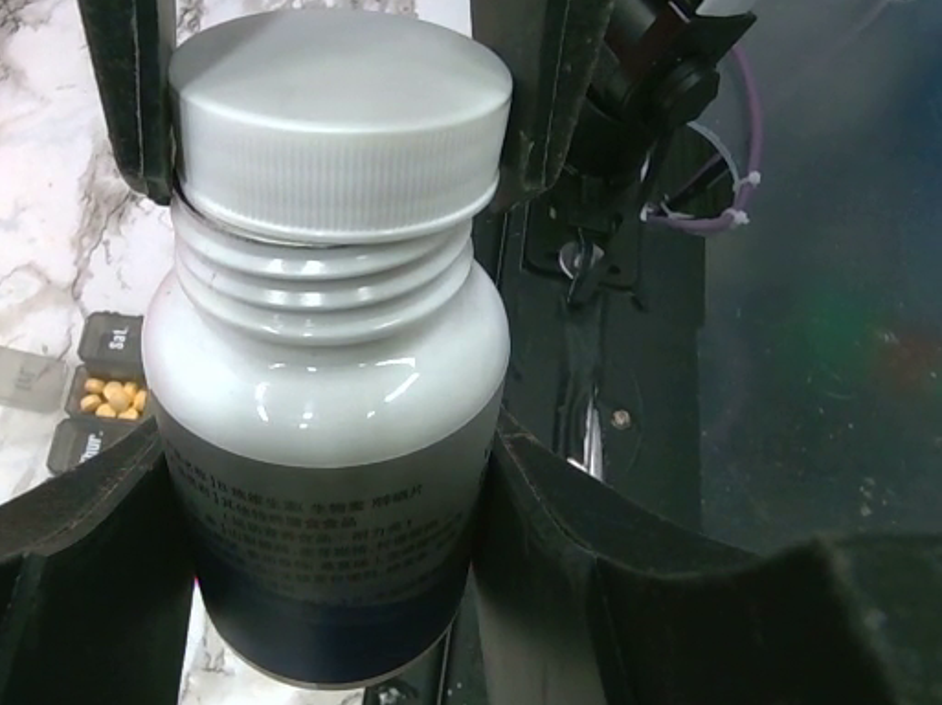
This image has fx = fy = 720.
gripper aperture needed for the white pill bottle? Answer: 4.6 centimetres
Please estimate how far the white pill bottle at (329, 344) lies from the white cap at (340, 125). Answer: 2.4 centimetres
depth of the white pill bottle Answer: 7.8 centimetres
